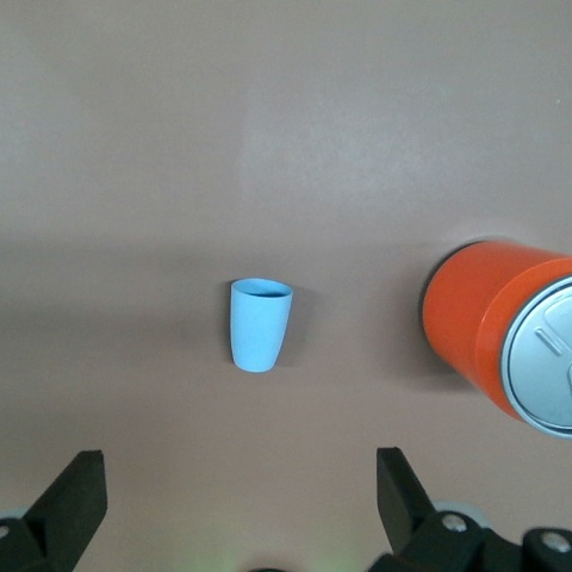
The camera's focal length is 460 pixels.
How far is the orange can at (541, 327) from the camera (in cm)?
44.7
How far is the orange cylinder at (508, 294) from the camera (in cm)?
50.1
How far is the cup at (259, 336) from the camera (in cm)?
60.2
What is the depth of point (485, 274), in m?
0.497
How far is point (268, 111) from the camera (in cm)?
57.3
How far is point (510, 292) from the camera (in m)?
0.440
